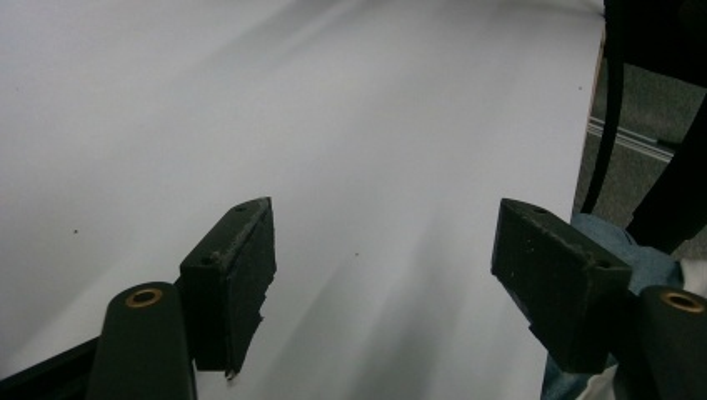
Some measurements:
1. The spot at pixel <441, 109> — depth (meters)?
around 0.202m
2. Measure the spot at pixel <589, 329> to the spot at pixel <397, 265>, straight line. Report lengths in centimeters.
around 8.3cm
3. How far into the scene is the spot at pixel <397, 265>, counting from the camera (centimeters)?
around 14.6cm
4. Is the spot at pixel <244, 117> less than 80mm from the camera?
no
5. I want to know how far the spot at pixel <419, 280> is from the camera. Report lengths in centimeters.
around 14.3cm
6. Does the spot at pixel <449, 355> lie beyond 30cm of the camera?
no
